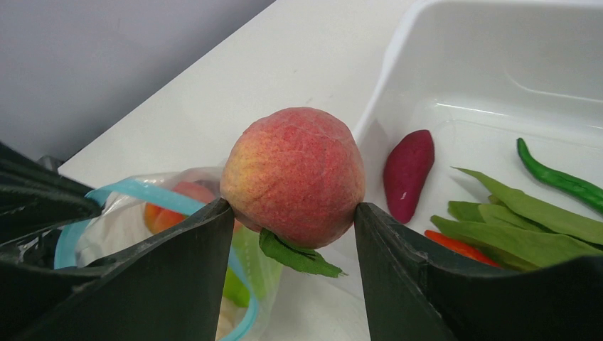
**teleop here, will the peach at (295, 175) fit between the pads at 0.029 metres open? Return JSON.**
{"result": false}

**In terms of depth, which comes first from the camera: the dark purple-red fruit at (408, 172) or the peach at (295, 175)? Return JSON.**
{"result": "peach"}

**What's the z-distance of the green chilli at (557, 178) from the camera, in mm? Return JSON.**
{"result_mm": 324}

